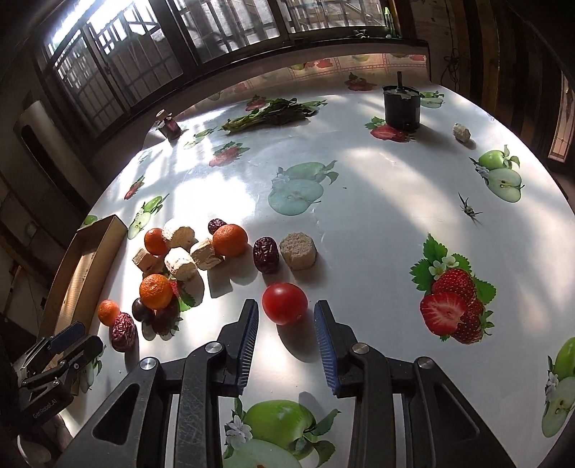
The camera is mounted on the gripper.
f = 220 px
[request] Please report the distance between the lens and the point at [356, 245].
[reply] About 7.0 inches.
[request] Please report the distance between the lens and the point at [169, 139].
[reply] About 22.1 inches.
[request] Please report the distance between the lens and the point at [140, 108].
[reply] About 44.6 inches.
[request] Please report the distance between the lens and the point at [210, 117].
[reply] About 21.1 inches.
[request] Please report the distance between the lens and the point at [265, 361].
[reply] About 5.7 inches.
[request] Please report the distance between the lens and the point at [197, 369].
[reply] About 2.5 inches.
